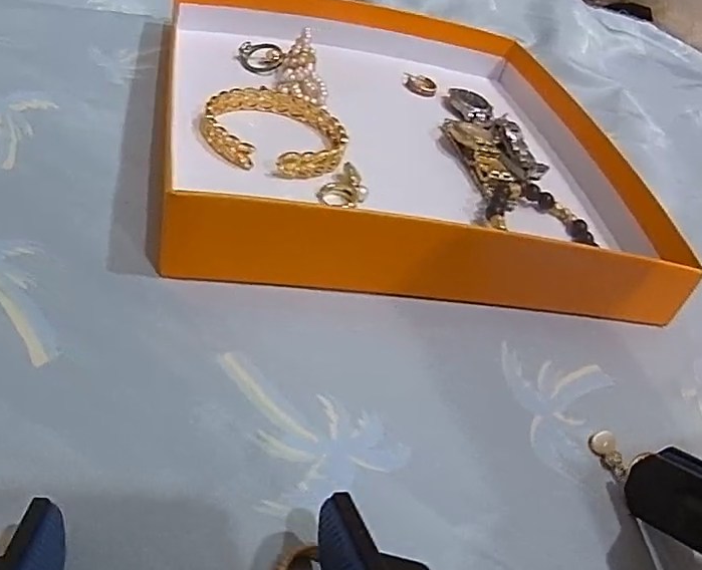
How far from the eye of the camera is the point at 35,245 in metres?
0.169

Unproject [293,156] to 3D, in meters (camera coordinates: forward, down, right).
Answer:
(0.228, -0.048, -0.020)

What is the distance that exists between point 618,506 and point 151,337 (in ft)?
0.472

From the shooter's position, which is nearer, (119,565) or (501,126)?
(119,565)

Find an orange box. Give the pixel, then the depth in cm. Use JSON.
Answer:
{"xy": [420, 273], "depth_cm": 19.1}

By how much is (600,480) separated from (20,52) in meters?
0.297

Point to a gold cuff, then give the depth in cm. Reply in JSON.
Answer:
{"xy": [269, 127], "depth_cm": 25.5}

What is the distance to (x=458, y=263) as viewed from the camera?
0.191 m

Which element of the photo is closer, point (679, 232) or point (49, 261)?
point (49, 261)

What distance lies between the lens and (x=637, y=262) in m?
0.207

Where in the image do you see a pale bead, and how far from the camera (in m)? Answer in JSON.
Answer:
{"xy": [608, 451], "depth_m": 0.177}

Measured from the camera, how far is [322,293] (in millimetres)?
189

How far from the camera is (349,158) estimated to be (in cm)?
25.4

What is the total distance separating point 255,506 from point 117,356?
5.3cm

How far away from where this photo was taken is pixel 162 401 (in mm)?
143

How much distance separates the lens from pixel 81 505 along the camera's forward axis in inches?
4.61

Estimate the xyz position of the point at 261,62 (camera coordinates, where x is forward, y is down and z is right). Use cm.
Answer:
(30.2, -11.5, -4.1)

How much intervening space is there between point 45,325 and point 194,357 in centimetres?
4.1

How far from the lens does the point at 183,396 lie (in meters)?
0.146

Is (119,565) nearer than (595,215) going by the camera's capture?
Yes
